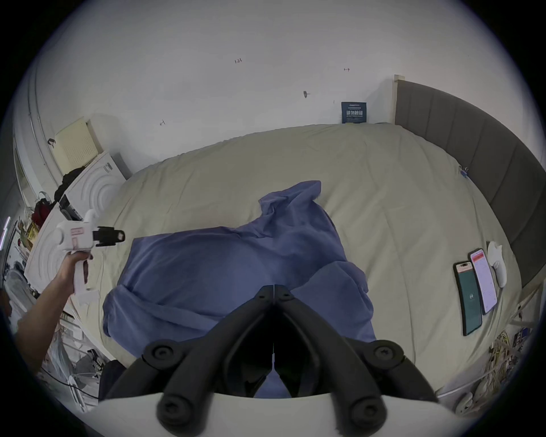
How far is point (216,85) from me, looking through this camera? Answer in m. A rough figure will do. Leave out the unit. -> 0.70
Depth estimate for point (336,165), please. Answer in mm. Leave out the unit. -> 469
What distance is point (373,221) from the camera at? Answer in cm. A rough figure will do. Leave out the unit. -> 31
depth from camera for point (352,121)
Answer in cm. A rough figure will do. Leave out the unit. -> 84
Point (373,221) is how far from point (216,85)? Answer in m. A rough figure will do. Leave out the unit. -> 1.05
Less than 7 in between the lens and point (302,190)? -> no
